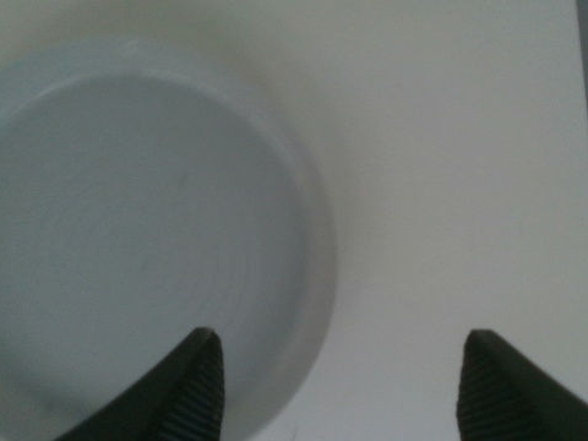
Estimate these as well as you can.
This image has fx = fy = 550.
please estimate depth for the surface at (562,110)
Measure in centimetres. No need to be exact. 25 centimetres
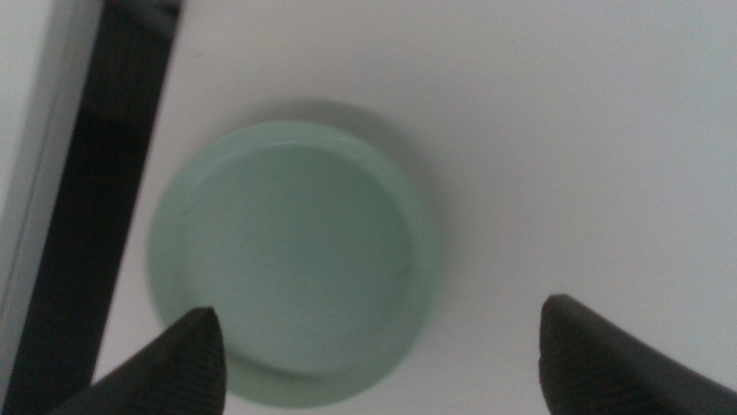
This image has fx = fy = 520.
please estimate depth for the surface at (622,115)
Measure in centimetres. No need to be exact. 35 centimetres
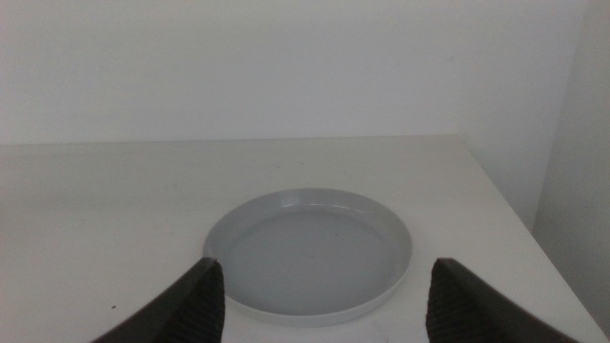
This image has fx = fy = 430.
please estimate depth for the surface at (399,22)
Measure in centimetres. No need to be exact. 58 centimetres
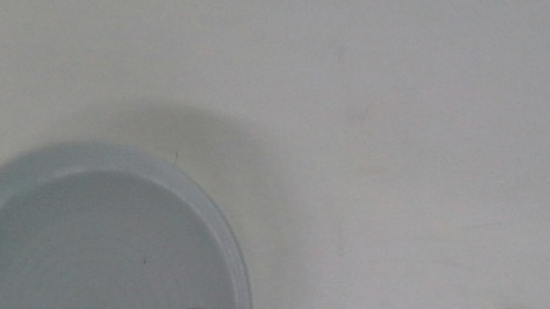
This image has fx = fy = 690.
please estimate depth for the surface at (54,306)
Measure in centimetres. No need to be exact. 38 centimetres
